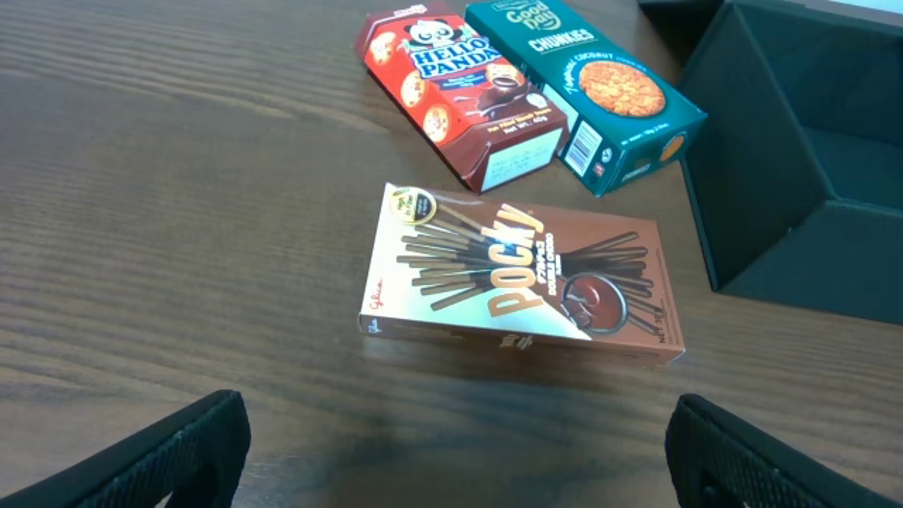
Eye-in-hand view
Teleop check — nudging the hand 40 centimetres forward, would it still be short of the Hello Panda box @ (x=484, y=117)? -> No.
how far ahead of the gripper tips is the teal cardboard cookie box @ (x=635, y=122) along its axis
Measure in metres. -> About 0.202 metres along the axis.
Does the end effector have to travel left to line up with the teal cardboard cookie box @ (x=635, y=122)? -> No.
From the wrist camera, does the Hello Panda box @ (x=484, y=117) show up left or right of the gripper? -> Right for the Hello Panda box @ (x=484, y=117).
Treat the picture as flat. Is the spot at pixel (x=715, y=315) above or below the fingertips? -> The spot at pixel (x=715, y=315) appears above the fingertips in the picture.
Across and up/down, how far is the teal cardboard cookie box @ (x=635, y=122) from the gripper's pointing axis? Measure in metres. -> Move the gripper 0.106 metres to the right and 0.025 metres up.
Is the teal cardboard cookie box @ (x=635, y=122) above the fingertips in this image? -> Yes.
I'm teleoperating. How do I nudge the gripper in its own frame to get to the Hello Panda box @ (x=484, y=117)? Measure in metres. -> Measured from the fingertips in the gripper's frame, the Hello Panda box @ (x=484, y=117) lies 0.017 metres to the right, 0.030 metres up and 0.185 metres forward.
